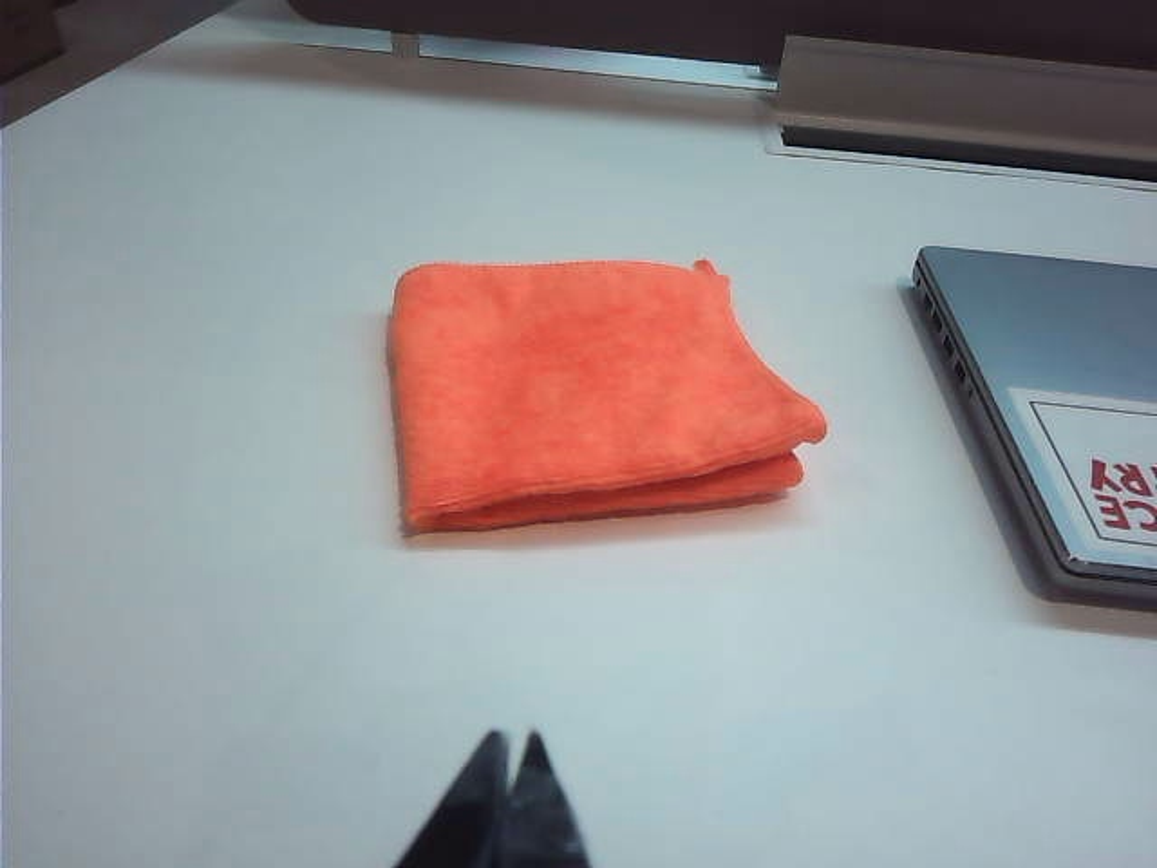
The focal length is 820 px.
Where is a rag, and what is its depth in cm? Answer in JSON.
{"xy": [588, 387], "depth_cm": 31.6}
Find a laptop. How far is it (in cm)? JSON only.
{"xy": [1058, 387], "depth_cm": 33.8}
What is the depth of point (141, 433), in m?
0.310
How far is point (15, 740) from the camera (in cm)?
21.3
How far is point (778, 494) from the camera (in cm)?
30.8
